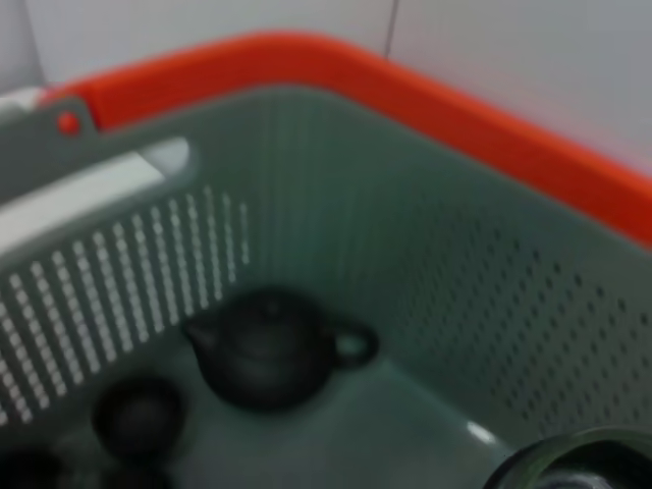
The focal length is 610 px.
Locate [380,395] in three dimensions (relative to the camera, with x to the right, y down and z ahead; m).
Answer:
(0.029, 0.091, 0.377)

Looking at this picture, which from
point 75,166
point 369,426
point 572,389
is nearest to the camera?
point 75,166

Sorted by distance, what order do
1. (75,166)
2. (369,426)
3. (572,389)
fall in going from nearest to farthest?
(75,166) < (572,389) < (369,426)

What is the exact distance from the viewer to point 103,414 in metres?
0.34

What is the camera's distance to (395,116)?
0.28 meters

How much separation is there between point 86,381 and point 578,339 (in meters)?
0.25

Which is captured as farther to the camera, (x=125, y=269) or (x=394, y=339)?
(x=394, y=339)

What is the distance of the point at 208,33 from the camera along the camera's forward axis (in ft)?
1.40

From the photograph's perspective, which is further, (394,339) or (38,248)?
(394,339)

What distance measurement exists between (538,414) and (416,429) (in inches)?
2.80

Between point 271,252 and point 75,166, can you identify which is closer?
point 75,166

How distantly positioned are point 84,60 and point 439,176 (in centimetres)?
39.5

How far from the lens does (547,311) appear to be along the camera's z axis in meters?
0.29

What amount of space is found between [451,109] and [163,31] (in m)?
0.28

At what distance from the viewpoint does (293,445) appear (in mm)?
349

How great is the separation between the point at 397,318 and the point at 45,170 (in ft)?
0.67

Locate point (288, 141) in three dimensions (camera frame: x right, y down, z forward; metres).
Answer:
(-0.022, -0.054, 0.318)

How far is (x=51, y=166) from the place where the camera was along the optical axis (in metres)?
0.25

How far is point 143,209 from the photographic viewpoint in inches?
11.61

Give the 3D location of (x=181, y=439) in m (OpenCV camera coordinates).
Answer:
(-0.083, 0.107, 0.345)

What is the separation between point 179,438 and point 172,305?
7.4 centimetres

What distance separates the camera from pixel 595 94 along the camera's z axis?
258mm

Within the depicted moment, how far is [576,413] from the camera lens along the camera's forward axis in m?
0.31
